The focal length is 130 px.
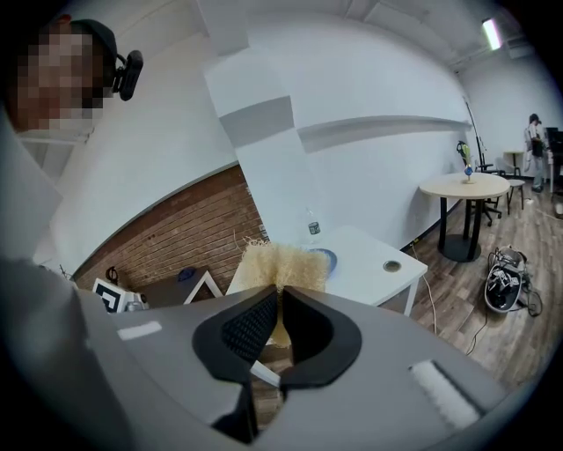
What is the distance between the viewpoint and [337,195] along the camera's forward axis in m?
1.05

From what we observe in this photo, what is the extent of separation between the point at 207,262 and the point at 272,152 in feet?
3.44

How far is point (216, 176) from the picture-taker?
3.109ft

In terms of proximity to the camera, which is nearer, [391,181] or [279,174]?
[279,174]

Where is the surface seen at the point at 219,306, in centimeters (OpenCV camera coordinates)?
(-3.3, 4.8, 6.2)

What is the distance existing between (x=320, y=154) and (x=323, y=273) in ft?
3.51

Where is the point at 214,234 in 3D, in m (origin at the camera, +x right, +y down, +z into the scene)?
(-0.550, 0.123, 1.035)

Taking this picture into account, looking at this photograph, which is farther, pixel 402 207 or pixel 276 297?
pixel 402 207

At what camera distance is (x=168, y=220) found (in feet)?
3.21

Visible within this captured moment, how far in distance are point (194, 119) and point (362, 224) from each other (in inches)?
64.25

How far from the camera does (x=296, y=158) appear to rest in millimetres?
790

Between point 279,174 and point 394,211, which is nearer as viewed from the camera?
point 279,174

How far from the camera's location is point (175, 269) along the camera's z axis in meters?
1.06

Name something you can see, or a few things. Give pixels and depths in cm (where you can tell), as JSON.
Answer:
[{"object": "plate", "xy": [332, 261]}, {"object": "sponge", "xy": [284, 262], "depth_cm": 11.8}]

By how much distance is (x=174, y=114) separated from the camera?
26.86 inches

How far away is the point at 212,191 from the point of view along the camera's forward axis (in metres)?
0.97

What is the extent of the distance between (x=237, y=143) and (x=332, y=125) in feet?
2.41

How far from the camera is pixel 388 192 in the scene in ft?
3.54
